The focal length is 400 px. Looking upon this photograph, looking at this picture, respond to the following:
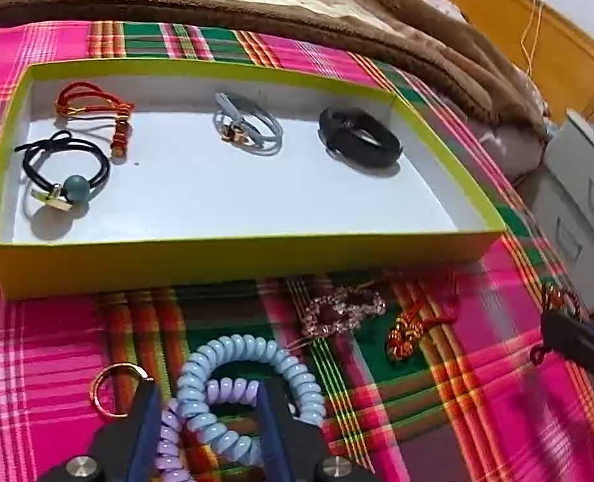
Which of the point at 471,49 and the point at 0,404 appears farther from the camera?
the point at 471,49

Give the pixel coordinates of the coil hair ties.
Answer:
[246,413]

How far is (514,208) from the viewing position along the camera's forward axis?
347 millimetres

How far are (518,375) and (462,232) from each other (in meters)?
0.095

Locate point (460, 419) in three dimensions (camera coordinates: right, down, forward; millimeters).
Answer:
(85, 82, 170)

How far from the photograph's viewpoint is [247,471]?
0.395 ft

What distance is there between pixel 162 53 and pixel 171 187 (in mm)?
179

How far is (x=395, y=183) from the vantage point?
27.5 cm

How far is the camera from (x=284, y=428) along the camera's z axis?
8.8 cm

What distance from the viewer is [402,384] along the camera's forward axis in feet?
0.557

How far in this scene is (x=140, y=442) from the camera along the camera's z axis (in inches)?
3.08

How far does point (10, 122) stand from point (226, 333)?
14.6 centimetres

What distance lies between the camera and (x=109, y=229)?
161 mm

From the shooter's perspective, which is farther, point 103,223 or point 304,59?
point 304,59

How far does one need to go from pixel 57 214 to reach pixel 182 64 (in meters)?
0.131

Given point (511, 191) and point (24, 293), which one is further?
point (511, 191)

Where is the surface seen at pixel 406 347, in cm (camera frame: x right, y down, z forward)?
(5.3, 4.8, 17.9)

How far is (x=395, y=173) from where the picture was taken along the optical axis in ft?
0.934
